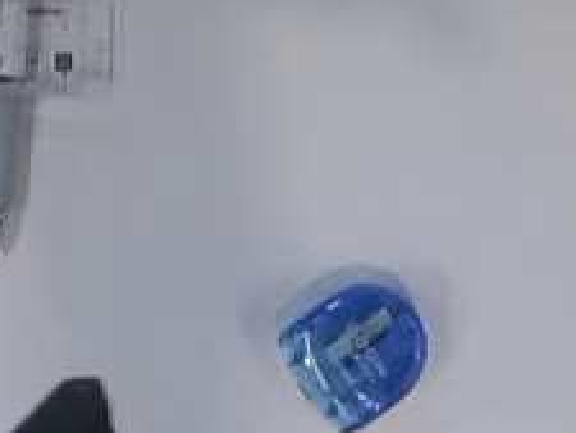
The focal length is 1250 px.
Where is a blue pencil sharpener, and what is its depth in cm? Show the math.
Location: (354, 354)
Endpoints: (301, 384), (418, 316)
Apparent span = √((418 − 301)² + (384 − 316)²) = 135 px
Physical span ≈ 3.9 cm
Depth = focal length × physical span / apparent span = 1250 × 3.9 / 135 = 36.1 cm
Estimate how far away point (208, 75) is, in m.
0.384
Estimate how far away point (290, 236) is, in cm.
38.1
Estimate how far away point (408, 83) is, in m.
0.383
